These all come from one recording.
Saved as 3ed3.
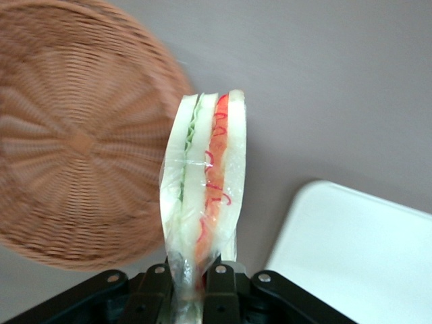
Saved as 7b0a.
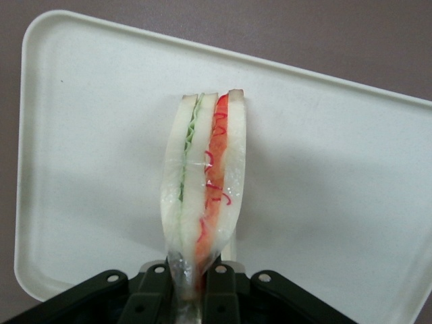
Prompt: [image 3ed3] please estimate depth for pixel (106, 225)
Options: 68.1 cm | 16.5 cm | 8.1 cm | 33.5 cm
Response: 33.5 cm

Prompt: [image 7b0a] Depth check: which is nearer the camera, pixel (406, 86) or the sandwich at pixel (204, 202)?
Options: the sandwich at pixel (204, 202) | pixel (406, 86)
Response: the sandwich at pixel (204, 202)

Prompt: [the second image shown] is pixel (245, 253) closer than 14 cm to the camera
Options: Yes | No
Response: No

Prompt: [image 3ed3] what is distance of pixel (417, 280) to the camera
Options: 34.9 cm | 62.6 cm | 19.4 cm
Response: 34.9 cm

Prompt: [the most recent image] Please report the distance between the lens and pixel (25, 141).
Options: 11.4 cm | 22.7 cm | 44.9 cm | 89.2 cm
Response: 22.7 cm

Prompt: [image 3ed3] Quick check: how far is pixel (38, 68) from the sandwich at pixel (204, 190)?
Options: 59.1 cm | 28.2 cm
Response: 28.2 cm

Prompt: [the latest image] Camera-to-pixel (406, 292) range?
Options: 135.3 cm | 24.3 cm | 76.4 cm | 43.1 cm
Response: 24.3 cm

